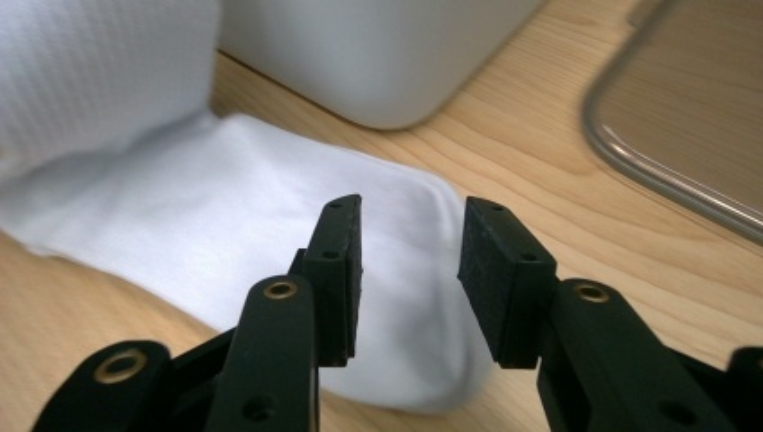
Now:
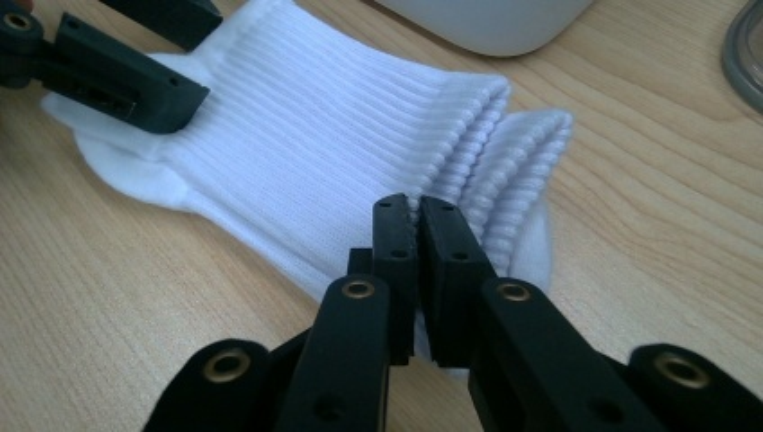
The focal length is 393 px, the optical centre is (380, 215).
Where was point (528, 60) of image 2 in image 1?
[417, 129]
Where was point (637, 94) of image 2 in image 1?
[510, 155]
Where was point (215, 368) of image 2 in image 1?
on the gripper
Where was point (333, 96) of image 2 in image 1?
[240, 175]
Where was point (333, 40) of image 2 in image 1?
[241, 124]
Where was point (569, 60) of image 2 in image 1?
[453, 127]
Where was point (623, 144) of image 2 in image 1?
[496, 201]
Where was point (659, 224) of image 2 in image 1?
hidden
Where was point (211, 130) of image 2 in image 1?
[128, 213]
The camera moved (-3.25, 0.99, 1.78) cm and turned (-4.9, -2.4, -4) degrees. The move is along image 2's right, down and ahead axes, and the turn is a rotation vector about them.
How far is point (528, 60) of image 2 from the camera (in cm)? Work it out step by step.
In image 1: (417, 129)
Lens distortion: small
With the camera's turn undone = (417, 129) rotated by (4.9, 2.4, 4) degrees = (442, 96)
Disparity in x = 442 - 528 = -86 px
Pixels from centre = 442 - 380 = 62 px
Depth = (focal length · move right - pixels from centre · move ahead) / disparity = (393 · (-3.25) - 62 · 1.78) / (-86) = (-1277.25 - 110.36) / (-86) = -1387.61 / (-86) = 16.1 cm
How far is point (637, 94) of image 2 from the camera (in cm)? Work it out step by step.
In image 1: (510, 155)
Lens distortion: small
With the camera's turn undone = (510, 155) rotated by (4.9, 2.4, 4) degrees = (536, 129)
Disparity in x = 536 - 637 = -101 px
Pixels from centre = 536 - 380 = 156 px
Depth = (focal length · move right - pixels from centre · move ahead) / disparity = (393 · (-3.25) - 156 · 1.78) / (-101) = (-1277.25 - 277.68) / (-101) = -1554.93 / (-101) = 15.4 cm
